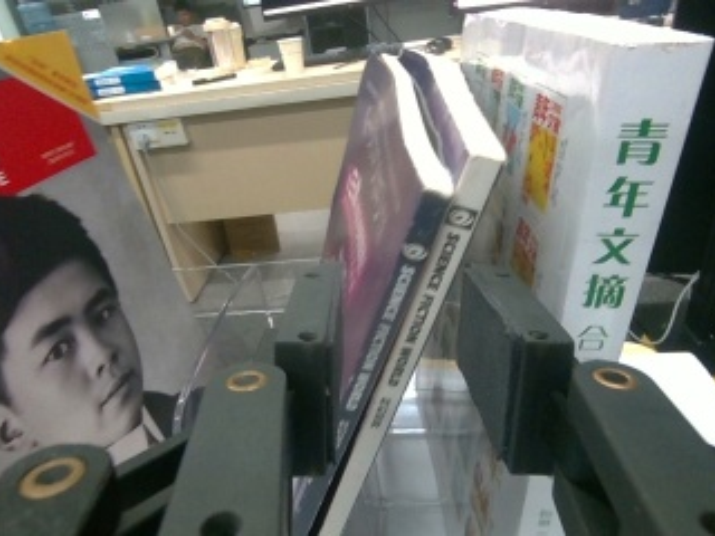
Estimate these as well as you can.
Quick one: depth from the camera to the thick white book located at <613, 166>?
Roughly 9.8 cm.
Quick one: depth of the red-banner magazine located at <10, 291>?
Roughly 22.4 cm.
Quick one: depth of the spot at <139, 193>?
Roughly 154.1 cm.
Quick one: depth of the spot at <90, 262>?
Roughly 27.3 cm.
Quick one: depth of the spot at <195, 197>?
Roughly 155.8 cm.
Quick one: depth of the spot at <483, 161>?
Roughly 9.8 cm.
